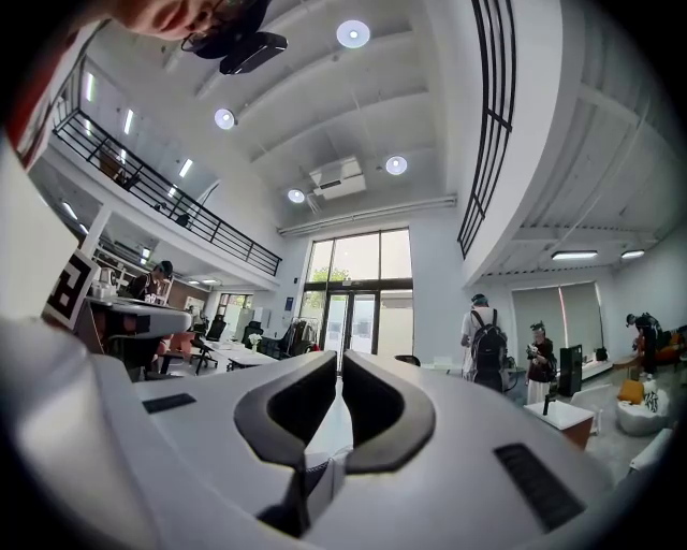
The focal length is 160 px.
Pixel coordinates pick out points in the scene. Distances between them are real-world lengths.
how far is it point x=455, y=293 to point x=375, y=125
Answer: roughly 4.9 m
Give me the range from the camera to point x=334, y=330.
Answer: roughly 4.8 m
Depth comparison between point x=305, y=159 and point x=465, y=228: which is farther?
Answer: point x=305, y=159
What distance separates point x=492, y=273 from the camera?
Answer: roughly 3.1 m
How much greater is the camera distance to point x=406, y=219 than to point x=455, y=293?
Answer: roughly 1.3 m
